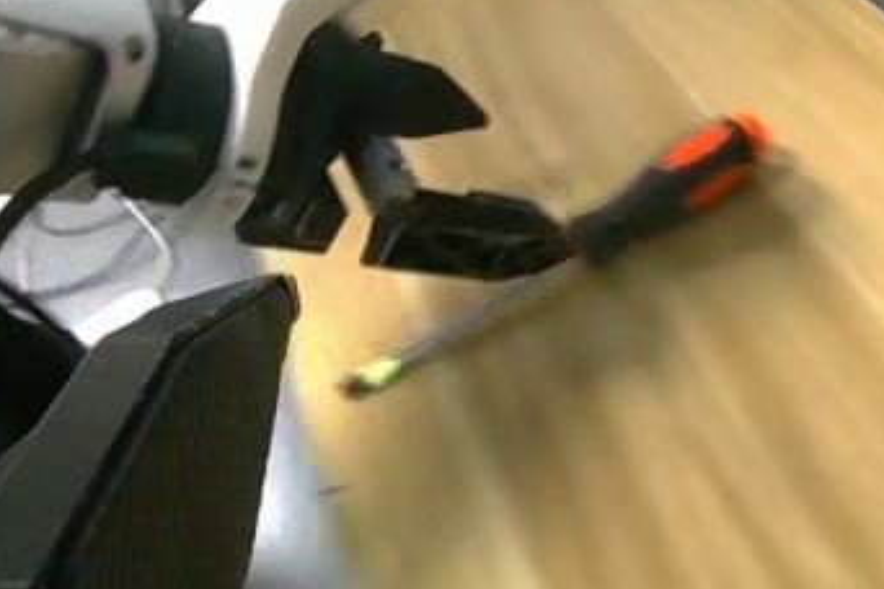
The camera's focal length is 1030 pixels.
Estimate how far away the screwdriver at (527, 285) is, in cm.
37.5
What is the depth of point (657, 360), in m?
0.343
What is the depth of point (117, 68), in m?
0.248
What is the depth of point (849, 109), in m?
0.419
